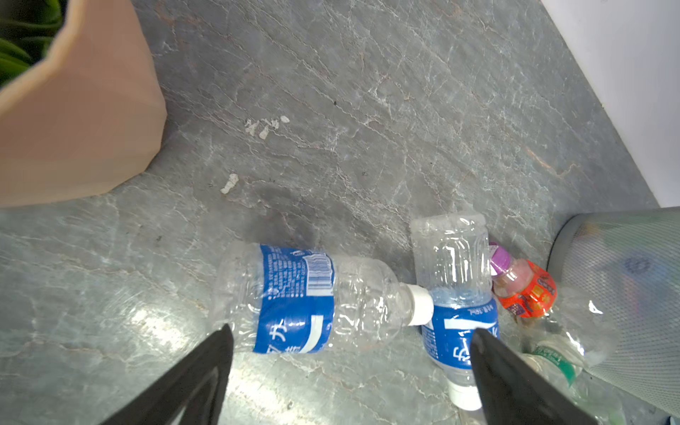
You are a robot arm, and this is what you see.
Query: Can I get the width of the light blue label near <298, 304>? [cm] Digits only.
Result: 4
